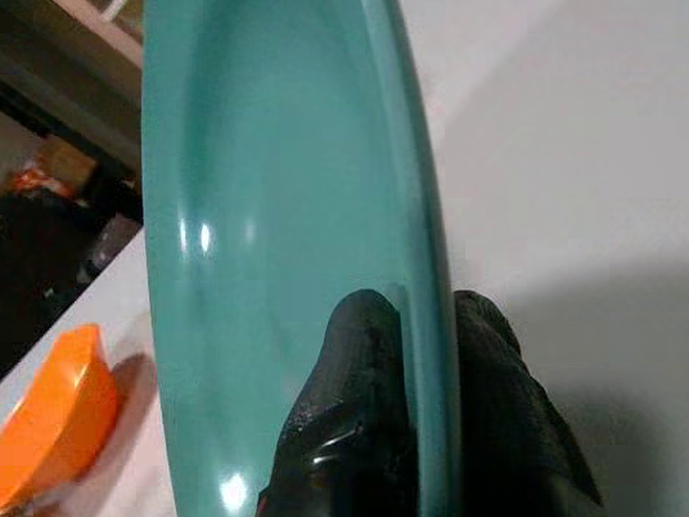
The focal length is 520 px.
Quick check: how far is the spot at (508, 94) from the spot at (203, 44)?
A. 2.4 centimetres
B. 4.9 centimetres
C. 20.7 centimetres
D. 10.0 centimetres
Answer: C
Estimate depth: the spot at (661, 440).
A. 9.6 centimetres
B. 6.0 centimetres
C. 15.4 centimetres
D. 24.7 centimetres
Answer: C
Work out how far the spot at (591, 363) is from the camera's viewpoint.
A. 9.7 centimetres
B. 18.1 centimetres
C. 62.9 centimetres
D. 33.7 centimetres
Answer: B
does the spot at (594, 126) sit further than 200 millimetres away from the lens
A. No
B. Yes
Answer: B
